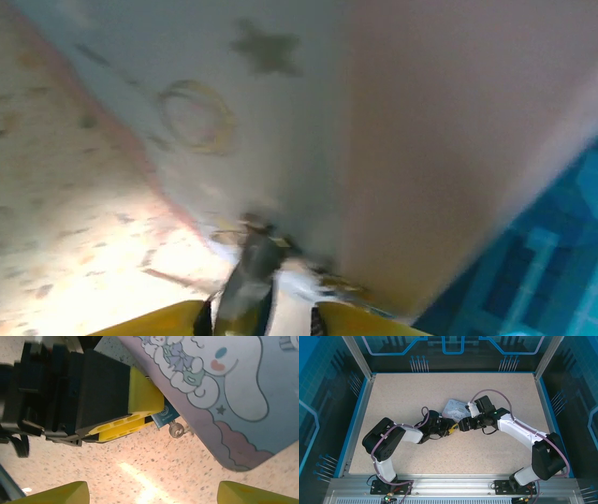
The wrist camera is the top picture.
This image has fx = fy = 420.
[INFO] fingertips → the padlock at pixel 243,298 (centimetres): 0.7
